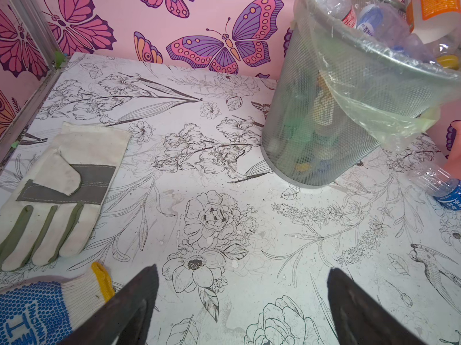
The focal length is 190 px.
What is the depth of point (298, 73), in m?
0.292
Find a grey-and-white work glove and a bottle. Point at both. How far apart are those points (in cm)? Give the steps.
Grey-and-white work glove: pixel (44, 223), depth ≈ 29.6 cm
Bottle: pixel (449, 191), depth ≈ 47.5 cm
Difference across the image ≈ 81.2 cm
Depth difference = 47.5 − 29.6 = 17.9 cm
Distance = √(difference across the image² + depth difference²) = √(81.2² + 17.9²) = 83.1 cm
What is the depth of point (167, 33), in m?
0.530
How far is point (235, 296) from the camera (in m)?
0.307
